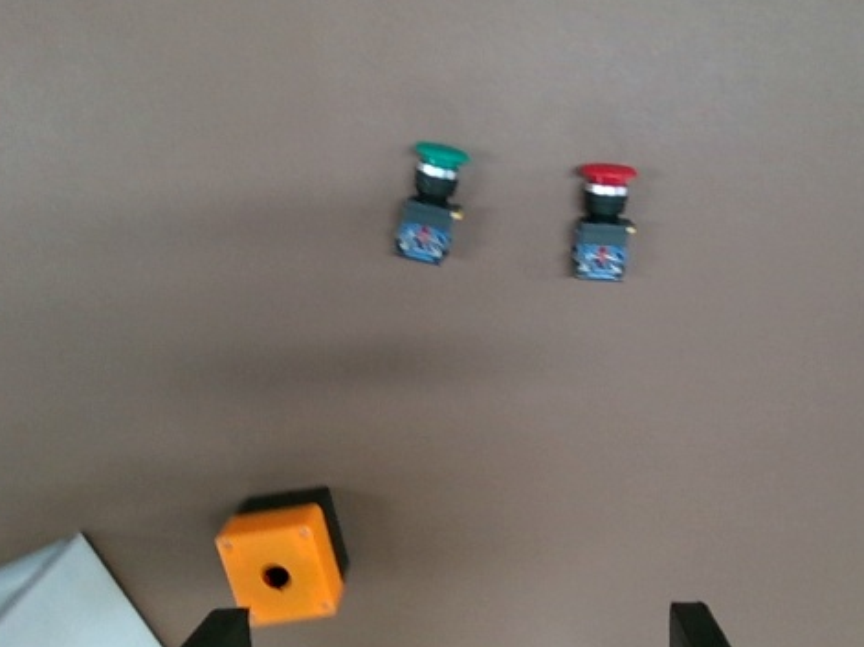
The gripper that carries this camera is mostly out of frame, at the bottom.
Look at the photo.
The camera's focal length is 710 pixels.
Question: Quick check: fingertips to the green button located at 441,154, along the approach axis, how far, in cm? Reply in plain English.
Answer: Along the tool axis, the green button located at 441,154 sits beyond the tool tip by 33 cm.

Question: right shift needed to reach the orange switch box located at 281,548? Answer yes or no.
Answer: no

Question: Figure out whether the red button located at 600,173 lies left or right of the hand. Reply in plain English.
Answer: For alignment with the red button located at 600,173, the direction of travel is right.

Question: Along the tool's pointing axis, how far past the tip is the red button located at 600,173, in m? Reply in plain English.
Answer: The fingertips would draw even with the red button located at 600,173 after a forward move of 0.33 m.

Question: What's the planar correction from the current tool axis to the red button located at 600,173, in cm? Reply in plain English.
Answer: The in-plane displacement from the gripper axis to the red button located at 600,173 amounts to 8 cm right and 15 cm up.

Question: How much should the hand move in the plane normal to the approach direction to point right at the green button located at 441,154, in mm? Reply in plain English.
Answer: To center the green button located at 441,154 on the tool axis, the gripper moves 31 mm left and 158 mm up.

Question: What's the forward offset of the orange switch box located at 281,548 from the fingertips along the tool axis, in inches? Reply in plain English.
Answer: The forward distance from the fingertips along the approach axis to the orange switch box located at 281,548 is 14 in.

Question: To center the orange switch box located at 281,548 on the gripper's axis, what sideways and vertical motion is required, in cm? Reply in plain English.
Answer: The alignment correction needed for the orange switch box located at 281,548 in the gripper frame is 15 cm left and 12 cm down.

